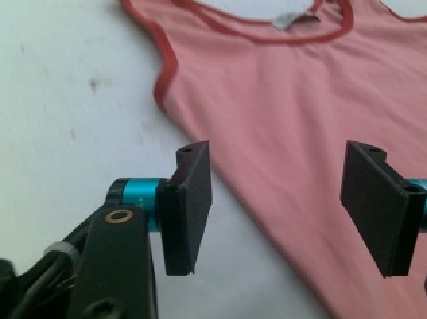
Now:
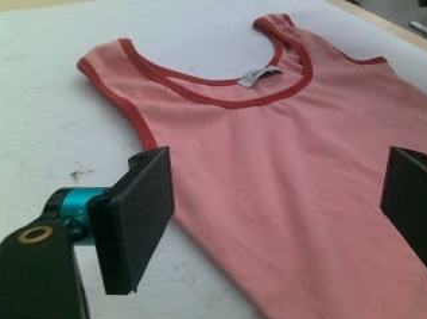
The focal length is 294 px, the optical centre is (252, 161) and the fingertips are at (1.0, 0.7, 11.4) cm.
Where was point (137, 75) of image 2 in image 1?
[167, 3]
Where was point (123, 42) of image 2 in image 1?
out of view
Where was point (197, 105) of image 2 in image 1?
[225, 37]
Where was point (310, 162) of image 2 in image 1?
[339, 104]
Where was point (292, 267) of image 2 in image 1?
[305, 194]
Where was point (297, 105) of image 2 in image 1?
[332, 51]
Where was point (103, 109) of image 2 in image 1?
[129, 29]
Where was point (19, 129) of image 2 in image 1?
[45, 38]
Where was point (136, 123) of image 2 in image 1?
[160, 43]
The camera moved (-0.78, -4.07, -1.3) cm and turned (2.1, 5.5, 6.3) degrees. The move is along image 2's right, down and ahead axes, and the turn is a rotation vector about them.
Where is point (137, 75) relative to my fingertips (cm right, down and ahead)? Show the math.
In image 1: (167, 3)
Lens distortion: small
Without the rotation = (167, 3) rotated by (-2.1, -5.5, -6.3) degrees = (121, 23)
Parallax in y = 23 − 75 = -52 px
Pixels from centre = 23 − 161 = -138 px
Depth = (focal length × move down − pixels from centre × move ahead) / parallax = (294 × (-4.07) − (-138) × (-1.3)) / (-52) = (-1196.58 − 179.4) / (-52) = -1375.98 / (-52) = 26.5 cm
Right of the camera = (x − centre x) × depth / focal length = (137 − 252) × 26.5 / 294 = -10.4 cm
Down from the camera = (y − centre y) × depth / focal length = (75 − 161) × 26.5 / 294 = -7.8 cm
Offset = (right, down, depth) − fingertips = (-10.4, -7.8, 26.5) − (1.0, 0.7, 11.4) = (-11.4, -8.5, 15.1) cm
Between the fingers? no
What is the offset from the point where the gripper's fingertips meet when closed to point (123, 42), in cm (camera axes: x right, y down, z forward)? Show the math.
In image 1: out of view, so can't triangulate
Depth by eye ≈ 25.8 cm
Right of the camera ≈ -11.4 cm
Down from the camera ≈ -10.6 cm
Offset = (right, down, depth) − fingertips = (-11.4, -10.6, 25.8) − (1.0, 0.7, 11.4) = (-12.4, -11.3, 14.4) cm
Between the fingers? no
